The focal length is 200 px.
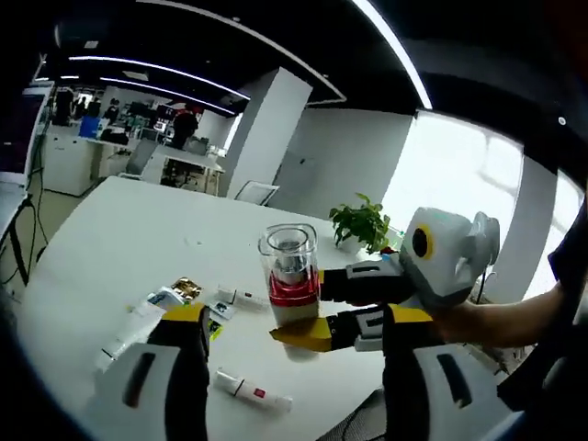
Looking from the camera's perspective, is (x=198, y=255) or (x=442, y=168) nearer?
(x=198, y=255)

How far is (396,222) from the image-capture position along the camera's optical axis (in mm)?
2370

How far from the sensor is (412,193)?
2.245 metres

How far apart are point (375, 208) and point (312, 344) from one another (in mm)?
1133

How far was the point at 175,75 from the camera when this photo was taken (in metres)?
3.583

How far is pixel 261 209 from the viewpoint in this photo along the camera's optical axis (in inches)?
48.04

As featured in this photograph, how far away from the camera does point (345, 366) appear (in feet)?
1.046

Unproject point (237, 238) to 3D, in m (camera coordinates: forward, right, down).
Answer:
(0.714, -0.229, 0.070)

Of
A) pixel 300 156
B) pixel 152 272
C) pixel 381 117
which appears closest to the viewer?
pixel 152 272

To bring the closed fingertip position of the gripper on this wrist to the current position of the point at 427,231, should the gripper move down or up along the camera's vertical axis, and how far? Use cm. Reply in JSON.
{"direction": "up", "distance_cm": 4.1}

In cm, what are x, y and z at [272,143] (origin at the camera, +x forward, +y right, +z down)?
(290.4, -39.9, -121.5)

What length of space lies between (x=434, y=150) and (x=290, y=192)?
2.650 meters

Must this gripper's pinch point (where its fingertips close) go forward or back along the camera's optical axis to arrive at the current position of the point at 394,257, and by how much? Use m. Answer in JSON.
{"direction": "forward", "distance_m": 0.064}

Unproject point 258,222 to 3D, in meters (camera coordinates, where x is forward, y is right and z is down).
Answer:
(0.973, -0.198, 0.013)

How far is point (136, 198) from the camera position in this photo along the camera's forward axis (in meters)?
0.600

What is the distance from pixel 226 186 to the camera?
285.6cm

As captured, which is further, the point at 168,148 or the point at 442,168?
the point at 168,148

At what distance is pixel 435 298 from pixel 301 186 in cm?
351.5

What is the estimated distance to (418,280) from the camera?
13.7 cm

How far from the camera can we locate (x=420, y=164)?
7.140 feet

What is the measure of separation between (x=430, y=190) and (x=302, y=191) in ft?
7.230

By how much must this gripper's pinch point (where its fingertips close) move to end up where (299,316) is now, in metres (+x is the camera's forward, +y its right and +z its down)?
(0.011, 0.004, 0.023)

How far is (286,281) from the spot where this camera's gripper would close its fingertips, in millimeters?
12

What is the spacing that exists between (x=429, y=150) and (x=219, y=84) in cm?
483.3

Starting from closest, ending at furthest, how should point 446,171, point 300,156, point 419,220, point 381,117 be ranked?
point 419,220, point 446,171, point 381,117, point 300,156

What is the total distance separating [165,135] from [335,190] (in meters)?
4.305
